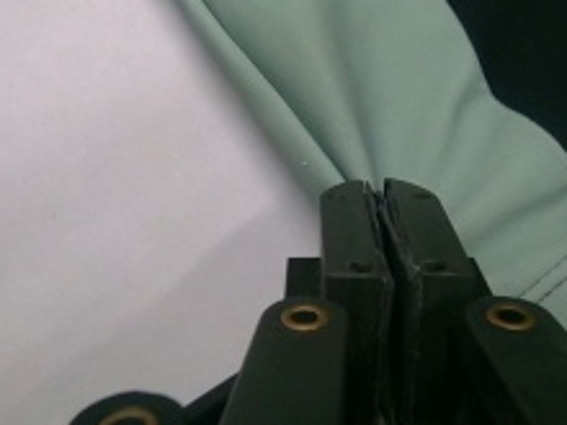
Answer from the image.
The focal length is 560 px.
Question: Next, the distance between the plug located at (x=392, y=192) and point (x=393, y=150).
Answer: not visible

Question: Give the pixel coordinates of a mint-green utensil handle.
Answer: mint-green utensil handle not visible

